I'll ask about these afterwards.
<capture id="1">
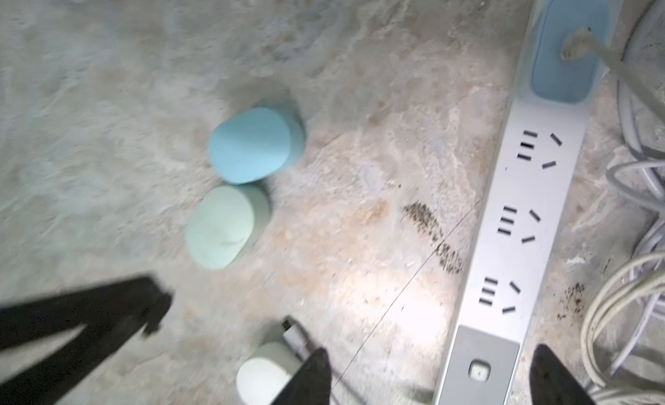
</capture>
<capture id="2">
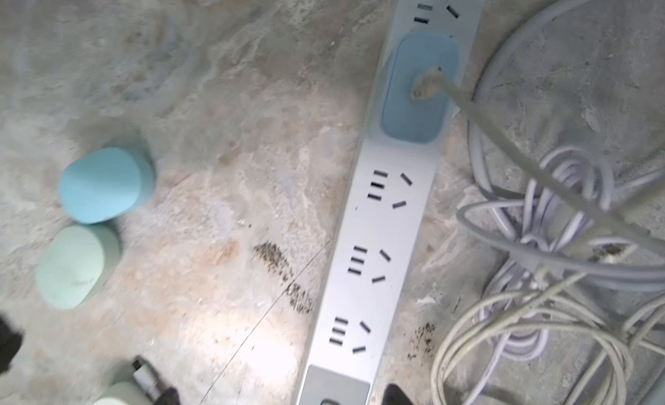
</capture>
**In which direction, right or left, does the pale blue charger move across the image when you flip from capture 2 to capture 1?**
right

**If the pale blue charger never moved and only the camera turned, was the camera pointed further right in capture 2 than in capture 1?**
yes

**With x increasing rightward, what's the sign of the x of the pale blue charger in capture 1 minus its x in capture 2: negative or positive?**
positive

